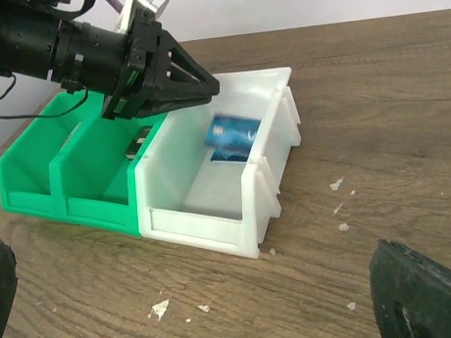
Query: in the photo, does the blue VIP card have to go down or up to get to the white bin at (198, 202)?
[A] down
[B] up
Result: A
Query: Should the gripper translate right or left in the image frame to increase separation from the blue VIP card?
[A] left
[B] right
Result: A
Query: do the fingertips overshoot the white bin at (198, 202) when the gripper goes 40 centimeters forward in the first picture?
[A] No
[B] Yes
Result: B
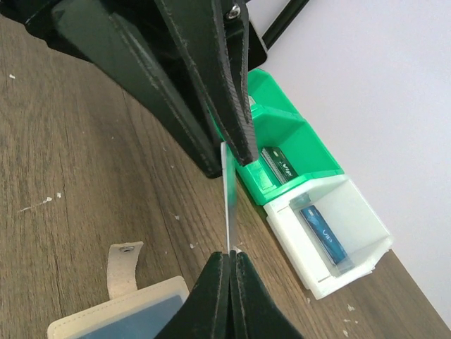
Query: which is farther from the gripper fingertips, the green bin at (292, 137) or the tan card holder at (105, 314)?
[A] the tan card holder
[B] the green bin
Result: B
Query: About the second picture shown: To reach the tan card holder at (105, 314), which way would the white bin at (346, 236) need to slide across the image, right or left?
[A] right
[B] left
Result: B
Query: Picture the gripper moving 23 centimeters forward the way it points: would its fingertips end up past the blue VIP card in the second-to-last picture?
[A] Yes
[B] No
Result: B
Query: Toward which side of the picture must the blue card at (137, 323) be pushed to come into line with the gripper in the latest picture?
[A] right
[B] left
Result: A
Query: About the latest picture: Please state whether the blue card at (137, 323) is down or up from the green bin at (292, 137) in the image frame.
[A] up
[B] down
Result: B
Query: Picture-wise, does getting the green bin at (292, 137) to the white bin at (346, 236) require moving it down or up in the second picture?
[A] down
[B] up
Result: A
